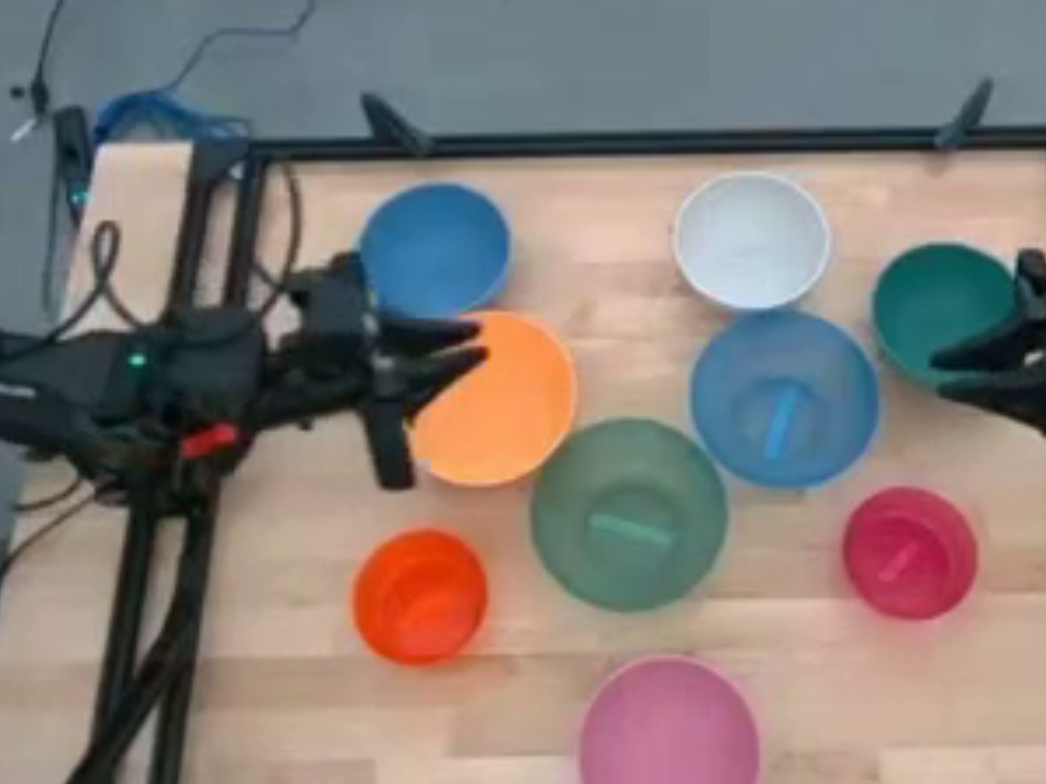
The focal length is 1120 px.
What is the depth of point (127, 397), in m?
0.76
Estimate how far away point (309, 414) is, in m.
0.80
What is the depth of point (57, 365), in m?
0.76
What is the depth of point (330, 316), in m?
0.74
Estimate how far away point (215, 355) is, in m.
0.70
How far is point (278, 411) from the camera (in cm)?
78.2
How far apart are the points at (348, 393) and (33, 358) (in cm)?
21.0
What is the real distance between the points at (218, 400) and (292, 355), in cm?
7.6
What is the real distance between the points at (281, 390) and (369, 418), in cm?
6.9
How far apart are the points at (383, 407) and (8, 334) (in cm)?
26.0
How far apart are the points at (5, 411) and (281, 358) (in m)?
0.25
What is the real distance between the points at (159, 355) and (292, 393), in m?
0.10
